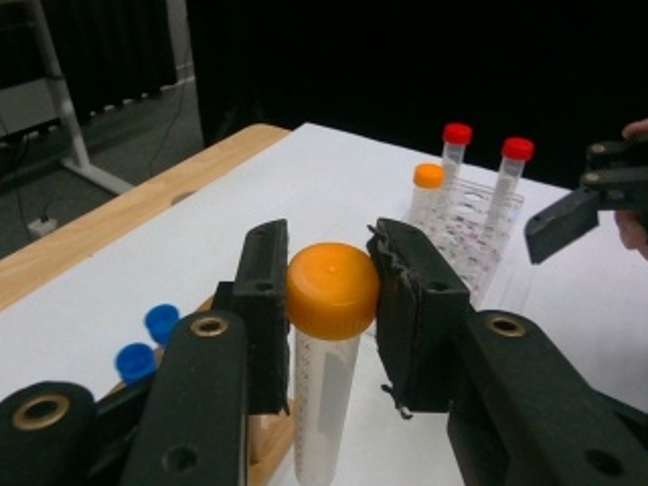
Query: Camera-to-spot at pixel (11, 193) range? Give it in m.
Result: about 1.60m
Query: Do you think the spot at pixel (377, 464) or the spot at pixel (35, 213) is closer to the camera?
Result: the spot at pixel (377, 464)
Query: The spot at pixel (104, 120) farther than the spot at pixel (126, 357) by? Give it in m.
Result: about 2.02m
Query: At what distance from the camera does the spot at pixel (239, 239) appear? Give it in m.
Result: about 0.45m
Query: camera to the spot at pixel (183, 61) distance pls
Give it in m.
Result: about 2.60m
Query: I need the actual distance from the spot at pixel (126, 357) to the spot at pixel (35, 213), not the on-screen one. Give it in m.
Result: about 1.64m
